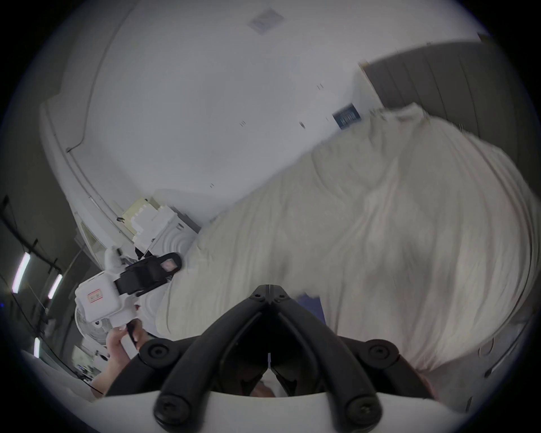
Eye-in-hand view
farther object (the surface at (239,298) | the surface at (191,195))	surface at (191,195)
distance from camera to the surface at (155,108) (mm)	982
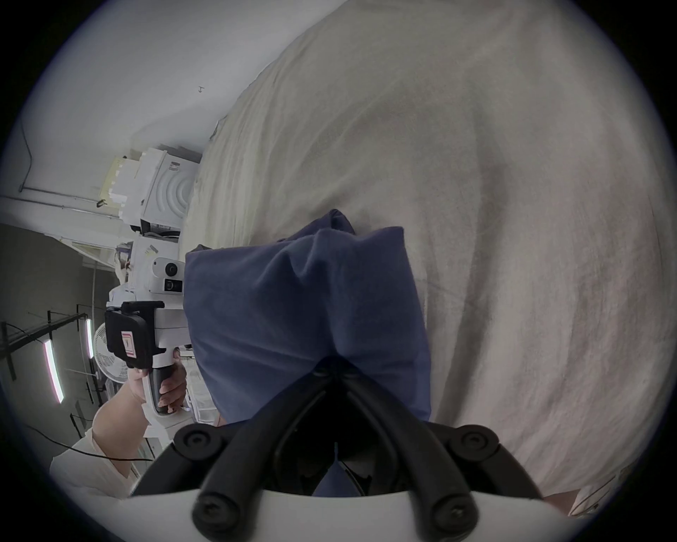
farther object (the surface at (474,284) | the surface at (280,357))	surface at (280,357)
distance from camera to the surface at (444,368) (mm)	73
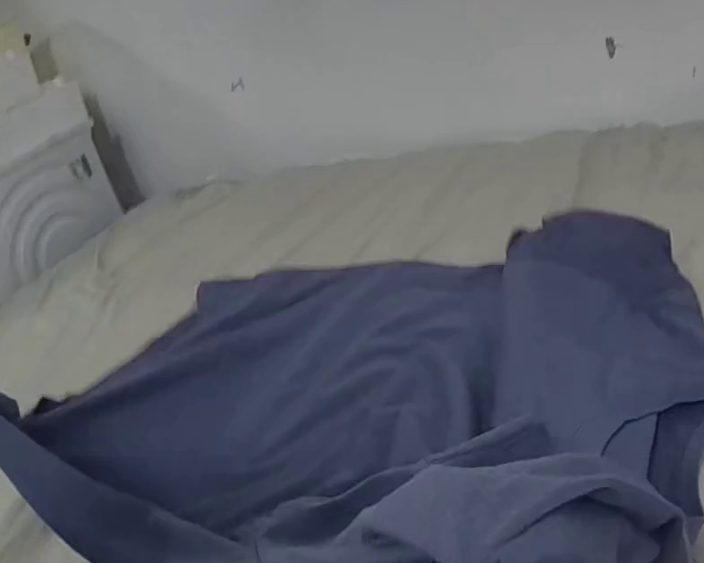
farther object (the surface at (530,268) | the surface at (46,328))	surface at (46,328)
distance from camera to the surface at (371,36) (mm)	1139
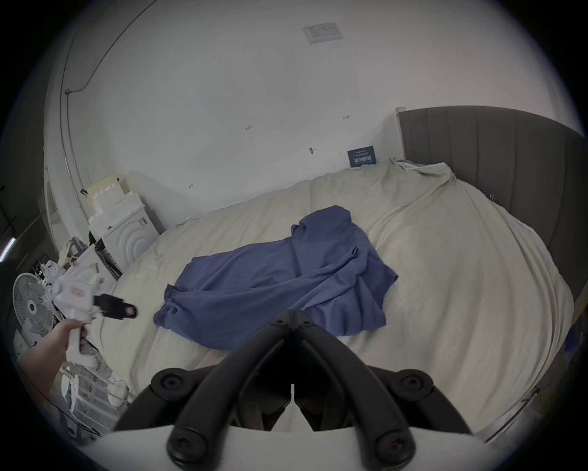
farther object (the surface at (261,190) | the surface at (438,318))	surface at (261,190)
distance from camera to the surface at (322,294) (mm)	299
